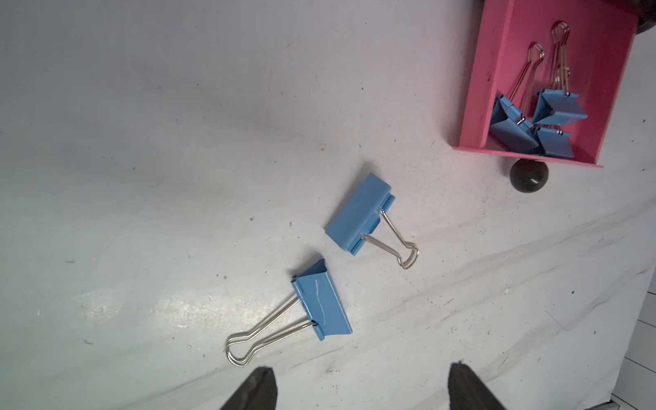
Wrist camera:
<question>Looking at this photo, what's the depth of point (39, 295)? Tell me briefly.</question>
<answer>Approximately 14.2 cm.</answer>
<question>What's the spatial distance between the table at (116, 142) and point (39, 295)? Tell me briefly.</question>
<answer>About 7.7 cm apart.</answer>
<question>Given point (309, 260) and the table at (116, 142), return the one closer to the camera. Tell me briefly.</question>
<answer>The closer one is the table at (116, 142).</answer>
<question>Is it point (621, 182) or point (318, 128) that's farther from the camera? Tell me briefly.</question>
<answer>Looks like point (621, 182).</answer>
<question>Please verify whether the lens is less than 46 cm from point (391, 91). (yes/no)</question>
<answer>yes</answer>
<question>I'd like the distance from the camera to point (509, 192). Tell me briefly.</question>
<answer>It's about 27.2 cm away.</answer>
